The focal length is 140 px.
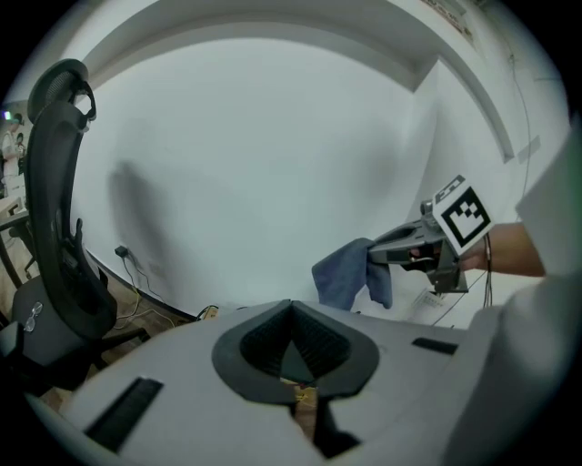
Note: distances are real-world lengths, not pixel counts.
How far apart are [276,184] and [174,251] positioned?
0.505 m

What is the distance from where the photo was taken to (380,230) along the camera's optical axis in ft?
1.385

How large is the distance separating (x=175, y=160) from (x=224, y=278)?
1.531 feet

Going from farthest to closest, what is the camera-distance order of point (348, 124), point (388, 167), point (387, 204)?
point (387, 204) → point (388, 167) → point (348, 124)

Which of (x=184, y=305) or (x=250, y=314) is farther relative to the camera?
(x=184, y=305)

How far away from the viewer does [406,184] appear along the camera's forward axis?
0.350 meters

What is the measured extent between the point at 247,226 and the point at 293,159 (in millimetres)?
241

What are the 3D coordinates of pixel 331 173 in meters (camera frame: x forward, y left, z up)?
(0.358, -0.111, 0.165)

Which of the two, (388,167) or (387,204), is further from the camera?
(387,204)

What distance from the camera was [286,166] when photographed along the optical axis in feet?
1.156

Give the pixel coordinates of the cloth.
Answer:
(347, 274)

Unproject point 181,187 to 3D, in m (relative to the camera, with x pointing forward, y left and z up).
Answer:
(0.369, 0.362, 0.147)

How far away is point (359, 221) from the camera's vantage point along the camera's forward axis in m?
0.414

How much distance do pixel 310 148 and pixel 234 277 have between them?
20.55 inches

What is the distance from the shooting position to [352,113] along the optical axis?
0.287 metres

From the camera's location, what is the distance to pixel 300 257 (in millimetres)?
472

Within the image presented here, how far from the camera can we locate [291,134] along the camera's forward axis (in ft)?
1.041

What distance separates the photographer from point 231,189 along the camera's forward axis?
378 mm
